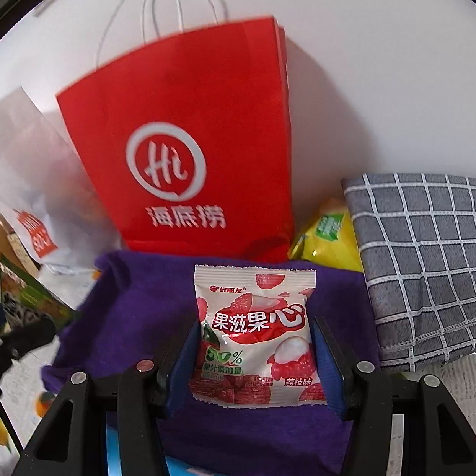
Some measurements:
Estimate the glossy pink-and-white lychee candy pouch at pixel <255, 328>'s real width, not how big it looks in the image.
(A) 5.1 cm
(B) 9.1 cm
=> A
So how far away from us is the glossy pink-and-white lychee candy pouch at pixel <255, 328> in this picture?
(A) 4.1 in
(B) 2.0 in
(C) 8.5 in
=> A
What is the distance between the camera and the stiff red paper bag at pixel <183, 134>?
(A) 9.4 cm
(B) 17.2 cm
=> B
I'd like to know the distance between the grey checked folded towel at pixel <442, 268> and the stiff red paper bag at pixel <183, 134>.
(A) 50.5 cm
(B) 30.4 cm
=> B
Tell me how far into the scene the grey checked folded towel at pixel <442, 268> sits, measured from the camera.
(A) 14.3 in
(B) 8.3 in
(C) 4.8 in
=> B
